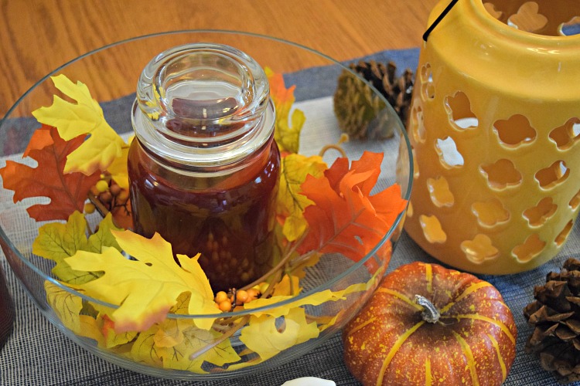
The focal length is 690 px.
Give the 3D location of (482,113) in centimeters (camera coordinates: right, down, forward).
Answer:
(14, -6, 50)

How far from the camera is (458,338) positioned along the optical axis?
505 mm

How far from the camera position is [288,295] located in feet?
1.69

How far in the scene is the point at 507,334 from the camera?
1.70ft

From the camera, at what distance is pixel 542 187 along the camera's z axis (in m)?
0.54

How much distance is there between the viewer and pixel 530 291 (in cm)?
60

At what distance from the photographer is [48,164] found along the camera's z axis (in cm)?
53

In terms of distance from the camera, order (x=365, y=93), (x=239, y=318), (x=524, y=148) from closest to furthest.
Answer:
(x=239, y=318) < (x=524, y=148) < (x=365, y=93)

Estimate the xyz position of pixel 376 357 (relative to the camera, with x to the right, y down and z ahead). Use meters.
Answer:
(0.06, 0.12, 0.50)

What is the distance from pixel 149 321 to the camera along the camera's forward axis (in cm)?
39

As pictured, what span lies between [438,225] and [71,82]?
0.33m

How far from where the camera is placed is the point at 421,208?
1.94ft

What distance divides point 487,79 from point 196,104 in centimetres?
21

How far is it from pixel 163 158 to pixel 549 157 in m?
0.28

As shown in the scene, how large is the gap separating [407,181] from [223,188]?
0.46 feet

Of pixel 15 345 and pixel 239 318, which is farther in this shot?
pixel 15 345

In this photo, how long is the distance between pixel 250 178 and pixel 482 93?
6.9 inches

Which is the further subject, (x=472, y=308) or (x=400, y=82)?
(x=400, y=82)

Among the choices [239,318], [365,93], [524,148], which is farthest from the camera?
[365,93]

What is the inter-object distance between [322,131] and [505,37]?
0.77 ft

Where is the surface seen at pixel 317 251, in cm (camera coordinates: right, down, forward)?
(2, 5, 53)

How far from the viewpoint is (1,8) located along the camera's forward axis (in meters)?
0.86

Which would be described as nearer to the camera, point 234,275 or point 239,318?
point 239,318
